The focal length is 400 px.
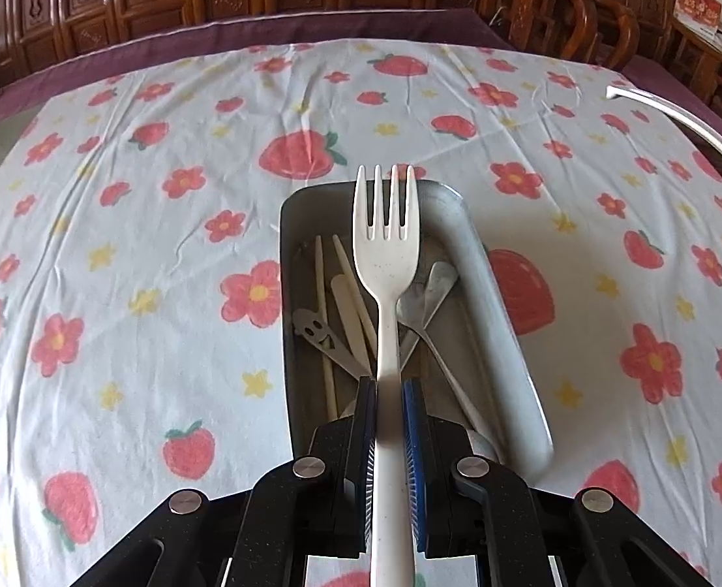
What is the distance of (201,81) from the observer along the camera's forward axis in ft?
1.52

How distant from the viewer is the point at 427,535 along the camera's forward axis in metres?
0.07

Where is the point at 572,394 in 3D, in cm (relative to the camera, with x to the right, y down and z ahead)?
(14.2, 6.9, 23.8)

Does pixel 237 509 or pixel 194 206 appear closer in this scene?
pixel 237 509

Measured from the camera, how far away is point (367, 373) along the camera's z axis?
0.23 meters

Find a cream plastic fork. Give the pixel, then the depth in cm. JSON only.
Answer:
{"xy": [386, 264], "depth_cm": 15.1}

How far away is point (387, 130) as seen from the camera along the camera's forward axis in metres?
0.39

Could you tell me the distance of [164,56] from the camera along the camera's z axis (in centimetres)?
78.1

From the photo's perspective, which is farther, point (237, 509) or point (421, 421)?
point (421, 421)

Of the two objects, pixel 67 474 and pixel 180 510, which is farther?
pixel 67 474

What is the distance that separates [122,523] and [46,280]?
0.22 metres

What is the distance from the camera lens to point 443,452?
0.09 m

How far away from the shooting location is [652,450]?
0.21 metres

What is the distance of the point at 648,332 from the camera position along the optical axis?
265mm

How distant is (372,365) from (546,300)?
0.474 feet

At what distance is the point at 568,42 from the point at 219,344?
86.8cm

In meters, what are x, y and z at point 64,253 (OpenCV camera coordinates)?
(-0.274, -0.035, 0.293)

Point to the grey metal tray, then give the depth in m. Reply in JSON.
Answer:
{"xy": [512, 362], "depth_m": 0.205}

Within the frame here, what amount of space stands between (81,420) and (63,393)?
0.094 ft

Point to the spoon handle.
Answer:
(711, 140)
